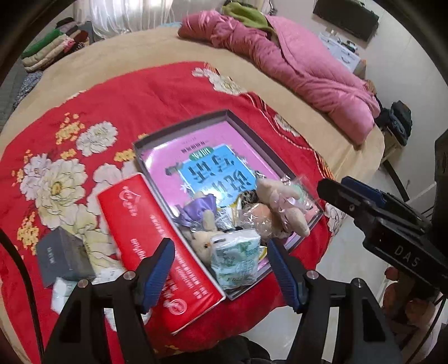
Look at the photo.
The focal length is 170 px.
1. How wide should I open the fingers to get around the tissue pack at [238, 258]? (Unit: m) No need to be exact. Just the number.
0.06
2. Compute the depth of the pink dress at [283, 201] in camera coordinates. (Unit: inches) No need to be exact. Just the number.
8
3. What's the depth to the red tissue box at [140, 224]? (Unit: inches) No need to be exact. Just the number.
7
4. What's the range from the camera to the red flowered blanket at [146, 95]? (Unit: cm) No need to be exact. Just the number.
38
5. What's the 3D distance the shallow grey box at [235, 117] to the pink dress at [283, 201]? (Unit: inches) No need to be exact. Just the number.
9
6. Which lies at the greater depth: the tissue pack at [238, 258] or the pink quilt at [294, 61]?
pink quilt
